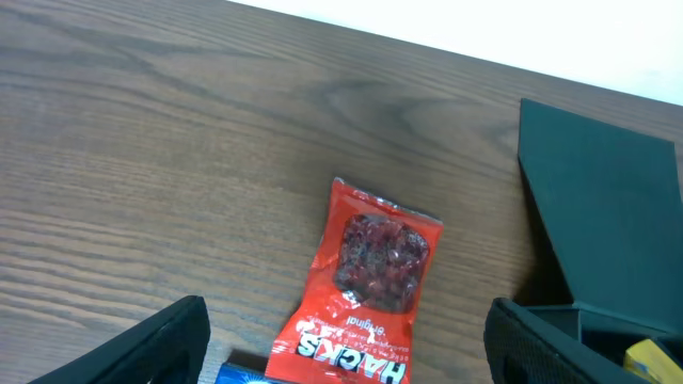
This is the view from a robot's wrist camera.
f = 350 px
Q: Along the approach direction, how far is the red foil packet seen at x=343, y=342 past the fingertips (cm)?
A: Roughly 12.1 centimetres.
